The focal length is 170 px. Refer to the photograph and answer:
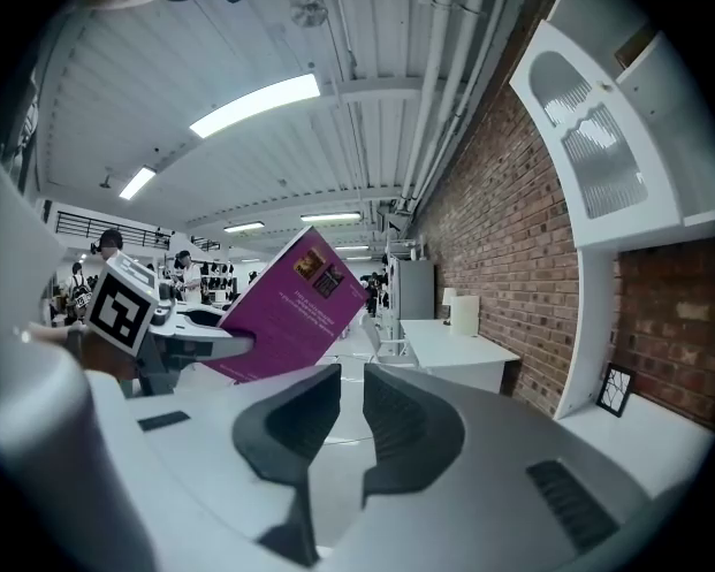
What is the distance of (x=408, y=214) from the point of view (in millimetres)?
3089

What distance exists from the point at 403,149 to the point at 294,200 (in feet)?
7.373

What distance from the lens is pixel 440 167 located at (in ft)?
5.792

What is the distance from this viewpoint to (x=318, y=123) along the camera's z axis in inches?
57.51

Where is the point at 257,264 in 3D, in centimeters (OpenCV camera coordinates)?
(-301.6, -65.5, 478.4)

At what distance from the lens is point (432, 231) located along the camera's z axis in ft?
8.090

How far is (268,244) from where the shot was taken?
4545mm

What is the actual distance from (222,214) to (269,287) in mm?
4755

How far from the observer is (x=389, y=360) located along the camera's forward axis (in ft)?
4.735

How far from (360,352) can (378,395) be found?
3.025m

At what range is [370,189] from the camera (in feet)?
9.584

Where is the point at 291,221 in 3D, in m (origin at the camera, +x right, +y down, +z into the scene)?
(-1.622, -1.600, 4.001)

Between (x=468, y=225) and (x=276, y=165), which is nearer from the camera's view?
(x=468, y=225)

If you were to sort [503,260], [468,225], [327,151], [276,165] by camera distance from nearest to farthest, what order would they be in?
[503,260]
[468,225]
[327,151]
[276,165]

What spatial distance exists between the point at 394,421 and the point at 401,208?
3396mm

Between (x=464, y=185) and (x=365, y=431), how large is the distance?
235.5cm

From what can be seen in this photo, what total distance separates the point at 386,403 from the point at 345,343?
3.487m

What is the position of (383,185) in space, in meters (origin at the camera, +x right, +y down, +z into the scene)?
(0.488, -1.814, 2.883)

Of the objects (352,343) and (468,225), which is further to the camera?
(352,343)

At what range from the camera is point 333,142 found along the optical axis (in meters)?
1.782

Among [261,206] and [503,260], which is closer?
[503,260]

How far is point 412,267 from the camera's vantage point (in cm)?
238.3

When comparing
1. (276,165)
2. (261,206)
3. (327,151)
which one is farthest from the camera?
(261,206)
